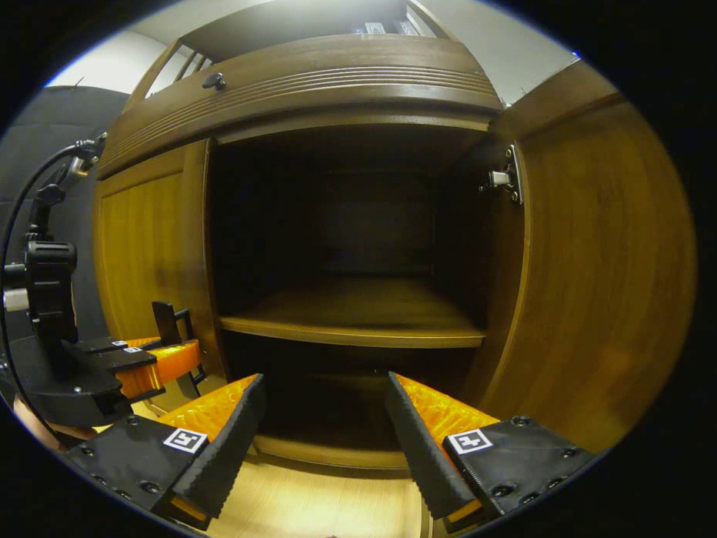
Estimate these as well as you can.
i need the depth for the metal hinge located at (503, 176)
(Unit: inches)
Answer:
6.2 inches
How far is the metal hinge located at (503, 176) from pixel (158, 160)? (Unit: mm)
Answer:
348 millimeters
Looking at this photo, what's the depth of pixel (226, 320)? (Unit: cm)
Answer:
22.9 centimeters
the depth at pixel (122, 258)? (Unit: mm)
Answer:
214 millimeters
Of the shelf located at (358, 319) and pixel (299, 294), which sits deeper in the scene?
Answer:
pixel (299, 294)
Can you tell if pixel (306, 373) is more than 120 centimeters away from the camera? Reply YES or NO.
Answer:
NO
